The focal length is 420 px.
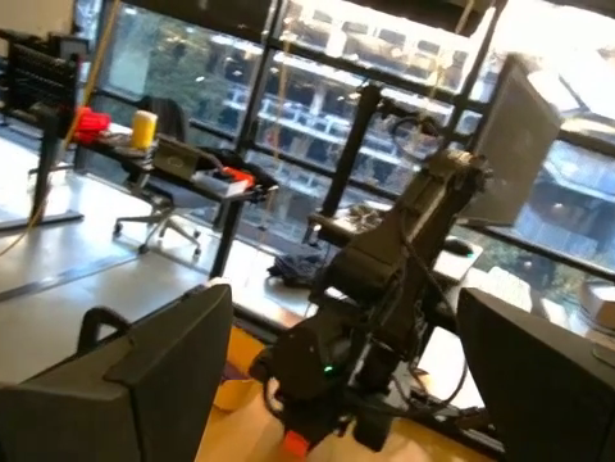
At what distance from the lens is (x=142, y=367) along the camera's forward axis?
0.210 ft

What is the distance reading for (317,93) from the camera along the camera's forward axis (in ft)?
11.341

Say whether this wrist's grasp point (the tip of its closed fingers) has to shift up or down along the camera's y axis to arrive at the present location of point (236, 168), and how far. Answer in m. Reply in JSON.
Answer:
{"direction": "up", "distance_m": 0.380}

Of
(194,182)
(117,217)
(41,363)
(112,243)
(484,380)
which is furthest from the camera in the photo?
(117,217)

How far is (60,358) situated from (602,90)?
3700 mm

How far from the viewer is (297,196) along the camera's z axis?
3.590 metres

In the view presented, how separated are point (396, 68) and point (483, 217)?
8.185 feet

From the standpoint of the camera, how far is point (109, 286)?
250.4 centimetres

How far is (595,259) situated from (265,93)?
2.922 m

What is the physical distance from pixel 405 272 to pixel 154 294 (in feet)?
7.793

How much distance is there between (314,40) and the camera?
11.181 feet

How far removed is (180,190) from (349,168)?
7.181 ft

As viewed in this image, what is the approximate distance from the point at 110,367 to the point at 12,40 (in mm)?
2721

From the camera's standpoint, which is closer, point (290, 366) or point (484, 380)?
point (484, 380)

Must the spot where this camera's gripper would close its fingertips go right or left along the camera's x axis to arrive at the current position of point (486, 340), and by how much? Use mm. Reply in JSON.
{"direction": "right", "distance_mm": 29}

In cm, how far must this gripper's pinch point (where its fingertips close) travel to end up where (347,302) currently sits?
35.9

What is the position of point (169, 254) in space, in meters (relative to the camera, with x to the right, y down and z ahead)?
(-1.071, 0.185, 3.217)

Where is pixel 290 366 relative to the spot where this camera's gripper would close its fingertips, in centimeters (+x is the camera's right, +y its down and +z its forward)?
(-2.8, 11.9, 31.4)

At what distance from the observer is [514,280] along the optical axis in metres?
1.415

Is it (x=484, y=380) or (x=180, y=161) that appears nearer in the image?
(x=484, y=380)

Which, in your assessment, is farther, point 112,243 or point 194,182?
point 112,243

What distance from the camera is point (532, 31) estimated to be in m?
2.972

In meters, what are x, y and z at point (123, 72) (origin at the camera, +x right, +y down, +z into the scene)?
(-1.721, -1.481, 3.864)

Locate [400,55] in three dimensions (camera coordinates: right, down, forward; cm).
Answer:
(73.0, -137.4, 325.3)

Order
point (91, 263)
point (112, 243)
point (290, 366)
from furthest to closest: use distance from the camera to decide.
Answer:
1. point (112, 243)
2. point (91, 263)
3. point (290, 366)

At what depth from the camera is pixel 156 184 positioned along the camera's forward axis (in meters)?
3.125

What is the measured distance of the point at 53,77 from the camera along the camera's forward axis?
212.1 cm
